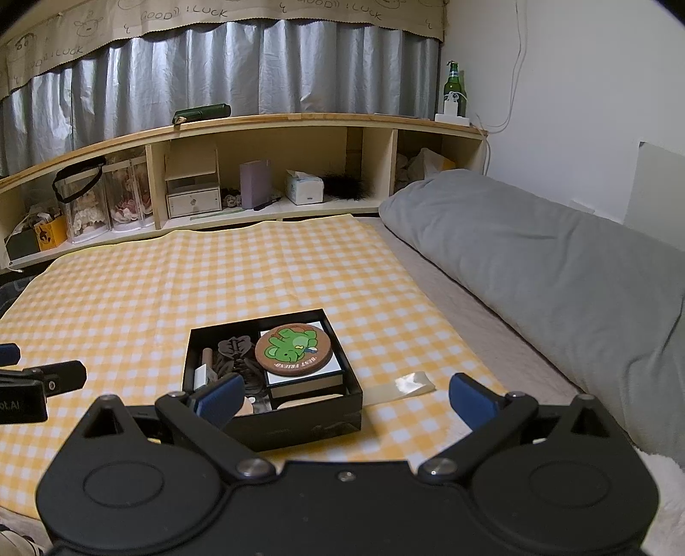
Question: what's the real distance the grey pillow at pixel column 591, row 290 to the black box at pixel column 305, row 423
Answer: Approximately 0.480 m.

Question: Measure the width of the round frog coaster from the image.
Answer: Something like 0.096 m.

